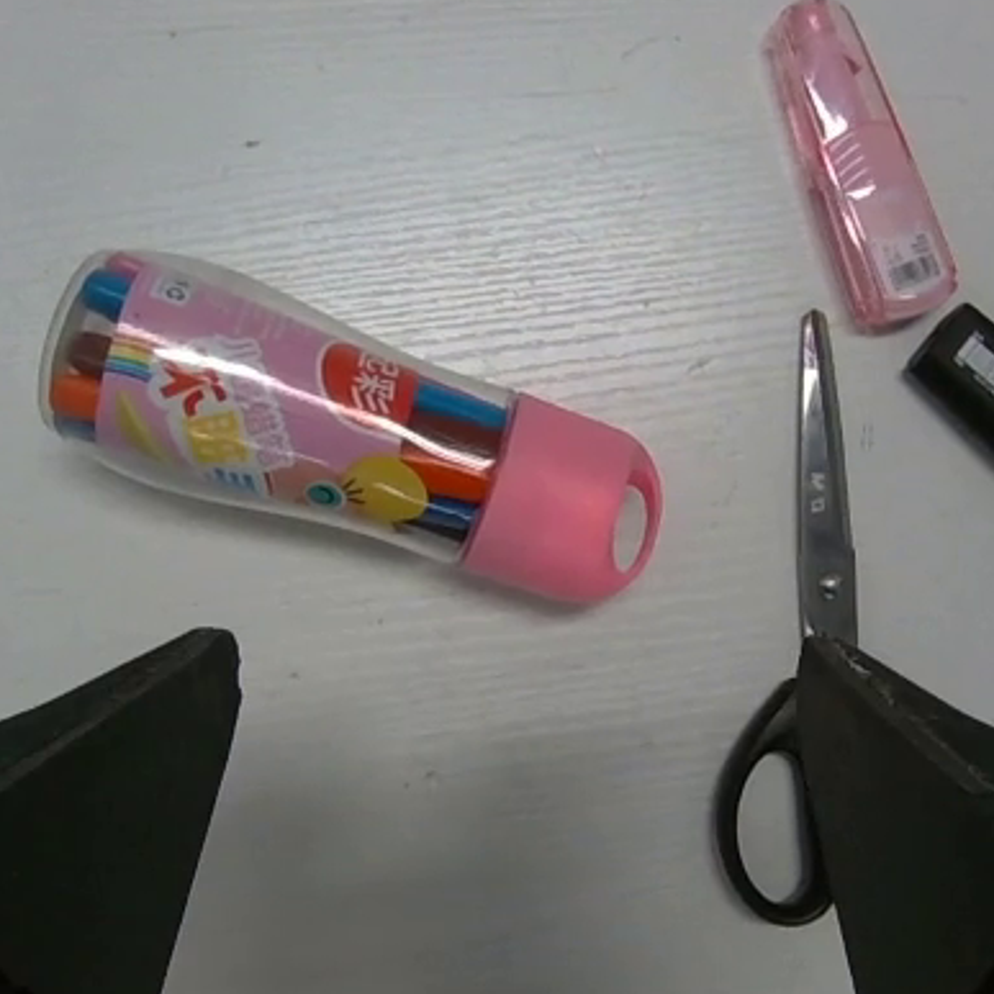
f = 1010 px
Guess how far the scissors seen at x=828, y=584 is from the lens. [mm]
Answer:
Approximately 262 millimeters.
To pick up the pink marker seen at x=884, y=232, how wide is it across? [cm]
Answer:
Approximately 2.5 centimeters.
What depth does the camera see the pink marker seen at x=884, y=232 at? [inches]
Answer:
Approximately 10.0 inches.
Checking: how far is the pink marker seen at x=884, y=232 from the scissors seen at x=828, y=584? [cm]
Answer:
Approximately 9.1 centimeters.
